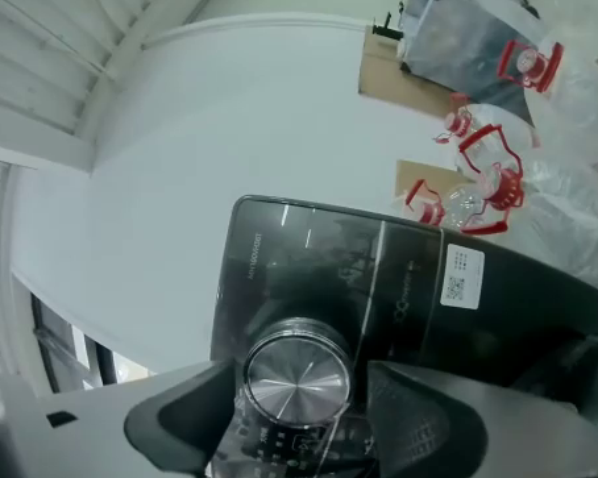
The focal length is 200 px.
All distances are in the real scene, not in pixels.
Measure how far pixel 116,241 and pixel 170,92 are from each other.
A string stretched from pixel 116,241 to pixel 170,92 would measure 1.041 meters.
Tell me how far into the scene pixel 116,241 sits, measured from the camera.
The z-distance from the camera to pixel 116,241 is 0.993 meters.
Estimate the distance from the camera to pixel 123,325.
In camera coordinates, pixel 123,325 has a depth of 0.955 meters.
Estimate the distance from the camera to pixel 181,261.
The range from the camera to pixel 181,261 is 0.957 meters.
Is pixel 138,312 out past 0.56 meters from the camera? Return a boolean.
True
